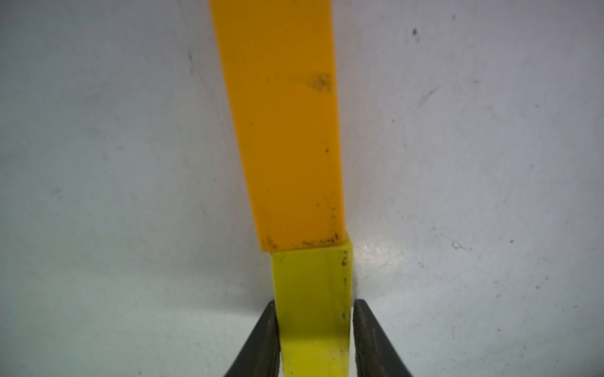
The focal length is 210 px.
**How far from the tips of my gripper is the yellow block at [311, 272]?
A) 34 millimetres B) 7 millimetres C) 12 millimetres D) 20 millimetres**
A)

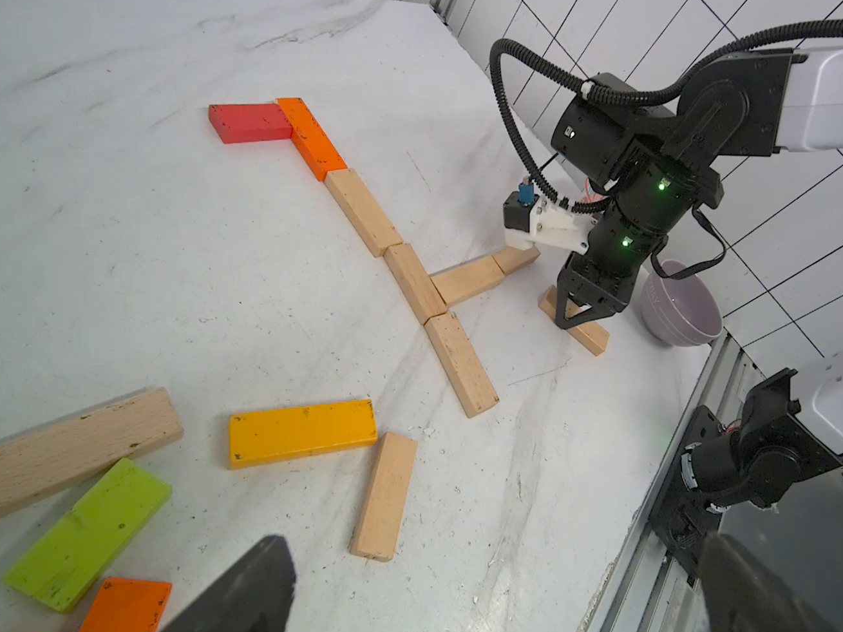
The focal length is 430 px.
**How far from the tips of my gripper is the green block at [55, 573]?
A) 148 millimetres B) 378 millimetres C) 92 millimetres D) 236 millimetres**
D)

